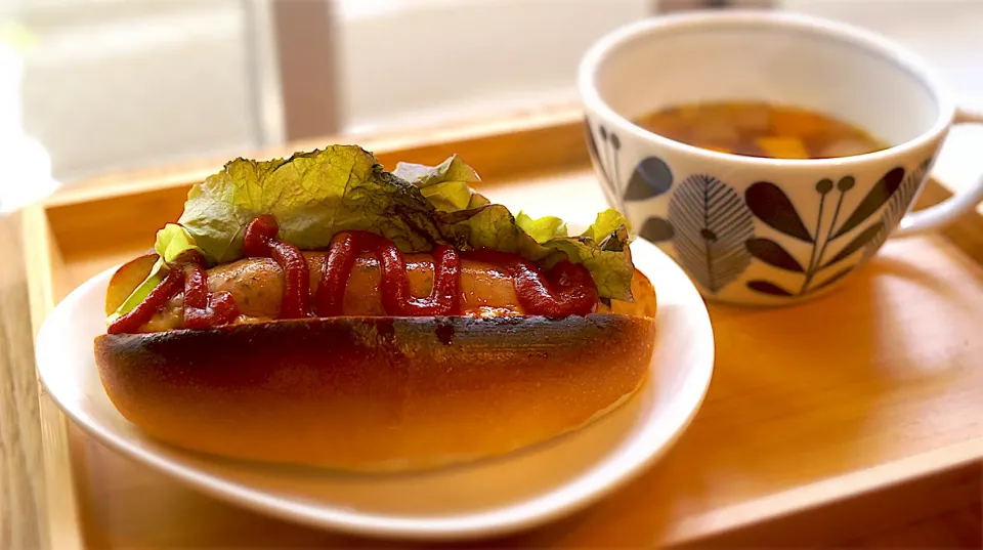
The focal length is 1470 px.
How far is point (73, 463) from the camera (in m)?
0.448
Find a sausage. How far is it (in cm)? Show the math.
Location: (358, 292)
Opposite edges: (140, 329), (512, 286)
Size in pixels = sqrt((512 - 140)^2 + (329 - 286)^2) = 374 px
Real size ≈ 11.3 cm
Distance = focal length * real size / size in pixels = 1470 * 11.3 / 374 = 44.4 cm
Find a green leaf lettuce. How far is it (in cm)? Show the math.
Location: (381, 211)
Opposite edges: (188, 203), (627, 231)
Size in pixels = sqrt((627 - 188)^2 + (231 - 203)^2) = 440 px
Real size ≈ 13.8 cm
Distance = focal length * real size / size in pixels = 1470 * 13.8 / 440 = 46.1 cm
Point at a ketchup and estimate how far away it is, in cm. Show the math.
Location: (336, 276)
Opposite edges: (111, 325), (590, 280)
Size in pixels = sqrt((590 - 111)^2 + (325 - 280)^2) = 481 px
Real size ≈ 14.6 cm
Distance = focal length * real size / size in pixels = 1470 * 14.6 / 481 = 44.6 cm
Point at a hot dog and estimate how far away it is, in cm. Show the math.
Location: (369, 318)
Opposite edges: (107, 318), (651, 318)
Size in pixels = 651 - 107 = 544 px
Real size ≈ 16.3 cm
Distance = focal length * real size / size in pixels = 1470 * 16.3 / 544 = 44.0 cm
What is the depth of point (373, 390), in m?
0.429
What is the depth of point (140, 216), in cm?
58.2
